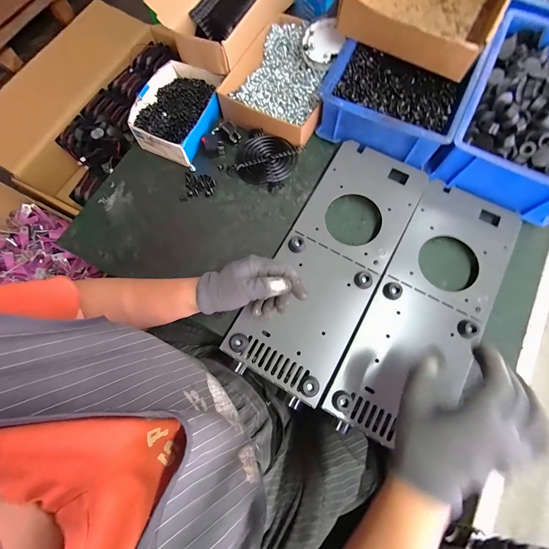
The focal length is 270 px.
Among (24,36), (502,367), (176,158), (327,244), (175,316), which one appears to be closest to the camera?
(502,367)

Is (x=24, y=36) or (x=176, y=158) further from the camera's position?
(x=24, y=36)

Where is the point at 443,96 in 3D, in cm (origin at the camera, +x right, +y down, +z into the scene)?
(27.1, -28.5, 43.2)

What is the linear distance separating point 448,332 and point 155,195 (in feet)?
1.623

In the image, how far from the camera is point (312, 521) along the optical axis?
16.92 inches

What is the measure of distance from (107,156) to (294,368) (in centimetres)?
63.5

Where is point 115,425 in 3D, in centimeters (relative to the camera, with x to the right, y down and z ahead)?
(-12.7, 12.0, 21.4)

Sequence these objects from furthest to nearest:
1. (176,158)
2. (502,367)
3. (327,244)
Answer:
(176,158) > (327,244) > (502,367)

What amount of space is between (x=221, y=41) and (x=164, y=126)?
15.6 cm

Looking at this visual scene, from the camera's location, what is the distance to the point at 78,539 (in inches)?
6.10

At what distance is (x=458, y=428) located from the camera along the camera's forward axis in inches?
8.81

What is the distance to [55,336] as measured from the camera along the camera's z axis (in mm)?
229

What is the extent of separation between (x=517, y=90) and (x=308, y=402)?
53.4 centimetres

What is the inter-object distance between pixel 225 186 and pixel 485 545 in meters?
0.550

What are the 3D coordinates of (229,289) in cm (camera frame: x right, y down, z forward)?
(-5.2, 1.7, 31.5)

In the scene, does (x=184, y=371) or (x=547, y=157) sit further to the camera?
(x=547, y=157)

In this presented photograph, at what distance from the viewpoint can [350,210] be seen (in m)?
0.439

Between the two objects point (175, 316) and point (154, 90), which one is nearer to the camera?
point (175, 316)

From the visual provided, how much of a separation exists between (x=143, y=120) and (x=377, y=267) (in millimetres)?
452

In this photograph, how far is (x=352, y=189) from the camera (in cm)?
42.8

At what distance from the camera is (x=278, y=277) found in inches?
12.69

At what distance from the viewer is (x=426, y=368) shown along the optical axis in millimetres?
256

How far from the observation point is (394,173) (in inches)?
16.99
